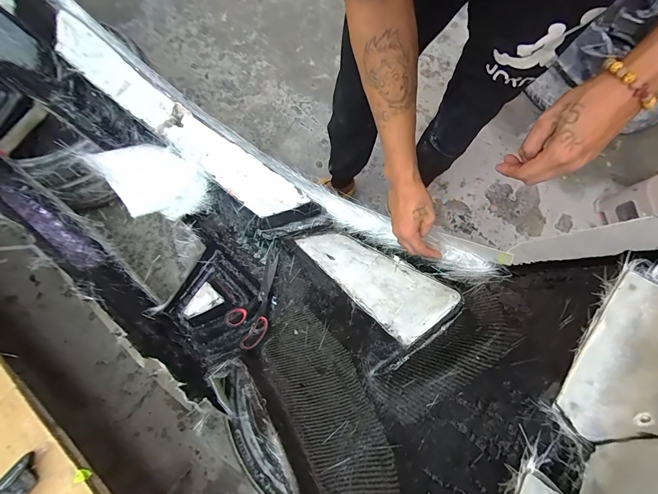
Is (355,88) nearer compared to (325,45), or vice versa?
(355,88)

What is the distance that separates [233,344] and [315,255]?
0.278m

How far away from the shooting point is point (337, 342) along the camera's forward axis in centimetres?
54.7

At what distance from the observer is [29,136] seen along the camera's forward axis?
927 mm

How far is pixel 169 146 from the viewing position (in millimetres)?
820

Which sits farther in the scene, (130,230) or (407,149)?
(130,230)

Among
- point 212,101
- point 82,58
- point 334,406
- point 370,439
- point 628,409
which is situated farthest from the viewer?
point 212,101

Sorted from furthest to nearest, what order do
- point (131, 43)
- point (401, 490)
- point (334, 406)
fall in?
point (131, 43) > point (334, 406) > point (401, 490)

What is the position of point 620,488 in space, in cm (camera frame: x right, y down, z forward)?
(17.3, 14.3, 18.5)

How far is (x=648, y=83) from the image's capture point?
293 millimetres

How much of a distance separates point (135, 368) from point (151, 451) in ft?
0.777

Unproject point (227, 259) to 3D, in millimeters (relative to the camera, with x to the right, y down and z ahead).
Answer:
(-253, 30, 773)

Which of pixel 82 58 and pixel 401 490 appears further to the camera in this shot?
pixel 82 58

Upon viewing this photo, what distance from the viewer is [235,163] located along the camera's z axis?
78.9 cm

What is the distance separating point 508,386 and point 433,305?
0.133 m

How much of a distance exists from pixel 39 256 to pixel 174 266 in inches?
14.38

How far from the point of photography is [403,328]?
1.443ft

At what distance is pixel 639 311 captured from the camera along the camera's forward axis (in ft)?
0.850

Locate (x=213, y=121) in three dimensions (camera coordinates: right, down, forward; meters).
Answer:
(-0.324, -0.353, 0.875)

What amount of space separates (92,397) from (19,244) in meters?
0.583

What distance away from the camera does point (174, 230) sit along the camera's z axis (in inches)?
42.61

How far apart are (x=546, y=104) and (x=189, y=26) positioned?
152.1 centimetres

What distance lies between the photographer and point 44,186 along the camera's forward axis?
87.6 cm
